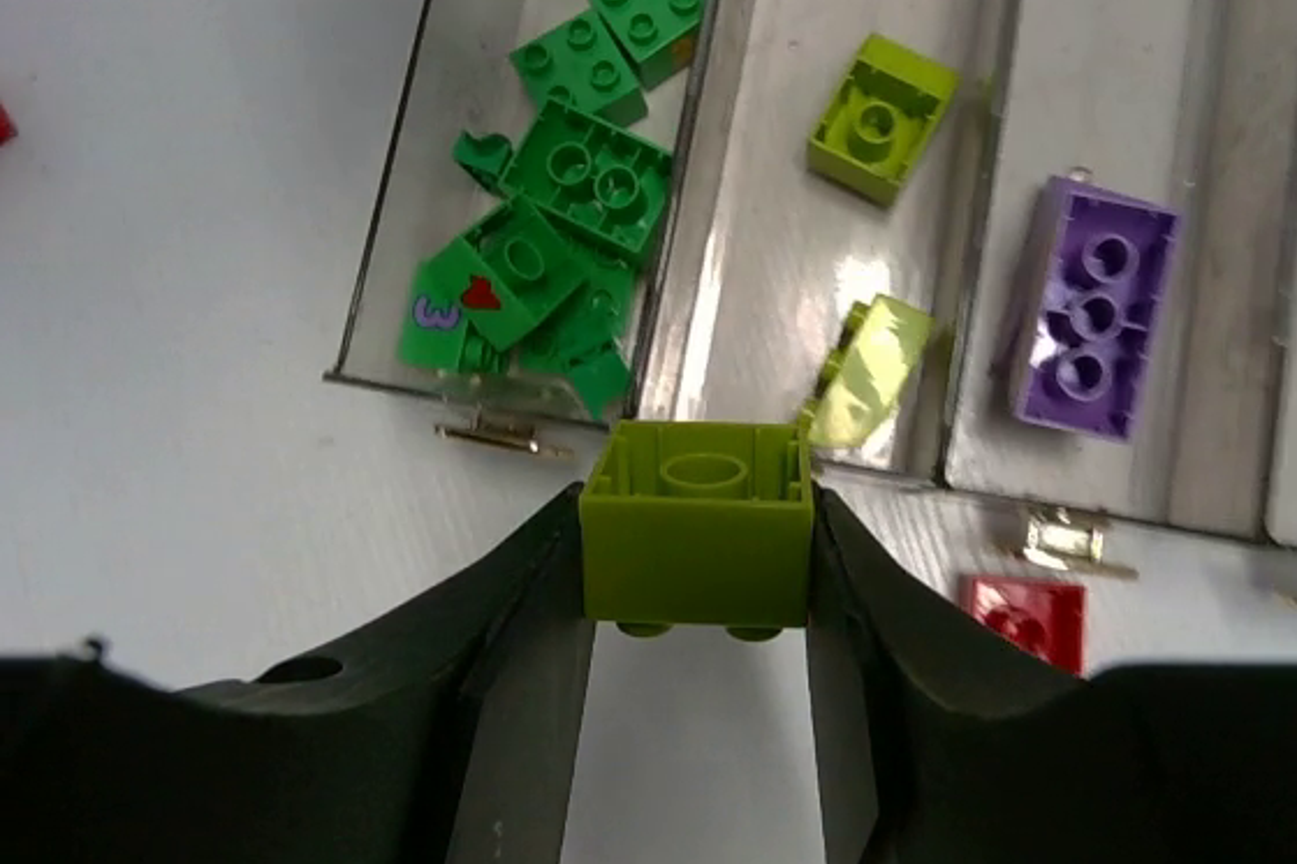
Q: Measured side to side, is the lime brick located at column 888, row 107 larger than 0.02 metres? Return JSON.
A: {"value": true}
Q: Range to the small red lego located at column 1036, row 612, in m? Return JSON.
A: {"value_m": 0.261}
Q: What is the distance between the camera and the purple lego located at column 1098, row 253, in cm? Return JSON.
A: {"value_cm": 24.9}
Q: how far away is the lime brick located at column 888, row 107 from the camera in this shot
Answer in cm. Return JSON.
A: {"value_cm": 27.3}
